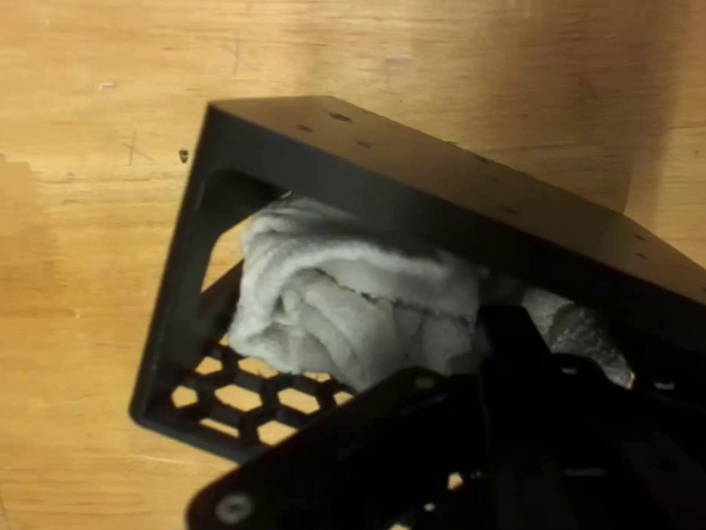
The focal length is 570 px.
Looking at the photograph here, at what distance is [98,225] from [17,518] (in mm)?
189

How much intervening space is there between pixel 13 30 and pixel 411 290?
215 mm

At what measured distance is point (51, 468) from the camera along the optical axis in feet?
1.068

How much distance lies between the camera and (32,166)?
27.3cm

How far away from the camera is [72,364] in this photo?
11.92 inches

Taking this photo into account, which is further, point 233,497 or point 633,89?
point 633,89

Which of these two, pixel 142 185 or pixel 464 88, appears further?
pixel 142 185

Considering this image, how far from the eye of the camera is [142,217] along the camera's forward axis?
272mm

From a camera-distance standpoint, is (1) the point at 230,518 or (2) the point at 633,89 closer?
(1) the point at 230,518

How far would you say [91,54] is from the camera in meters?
0.253

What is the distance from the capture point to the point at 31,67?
25.9 cm

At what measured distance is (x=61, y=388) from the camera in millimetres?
308

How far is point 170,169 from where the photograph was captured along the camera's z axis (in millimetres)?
263

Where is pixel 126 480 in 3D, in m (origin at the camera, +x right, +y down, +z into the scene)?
(-0.122, 0.117, 0.320)

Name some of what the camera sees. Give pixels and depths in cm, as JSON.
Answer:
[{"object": "white towel", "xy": [345, 308], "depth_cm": 16.7}]

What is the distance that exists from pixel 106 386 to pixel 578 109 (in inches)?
10.41

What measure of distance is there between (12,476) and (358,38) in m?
0.300

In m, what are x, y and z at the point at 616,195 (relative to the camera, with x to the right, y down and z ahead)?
(0.113, -0.030, 0.233)
